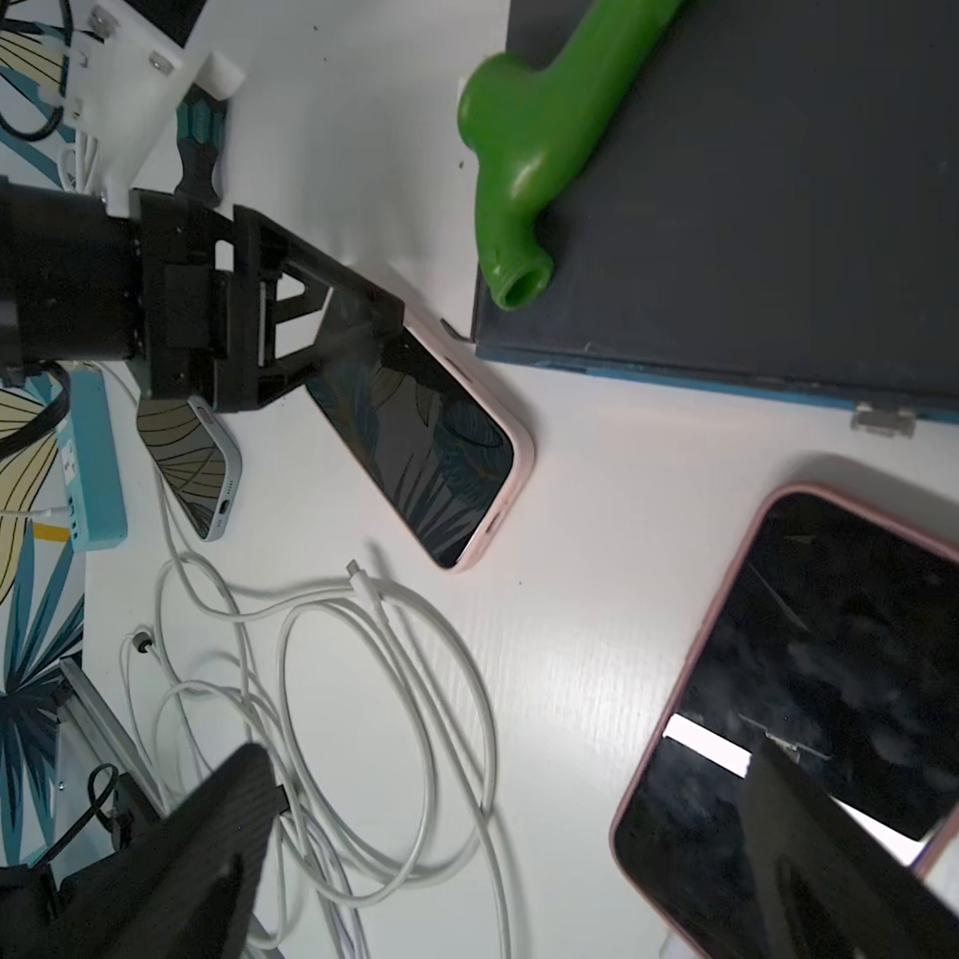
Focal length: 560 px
Prompt: The pink phone at pixel column 442, row 447: nearer than 0.2 m to the end effector's fingertips?
[1] Yes
[2] No
Response: 1

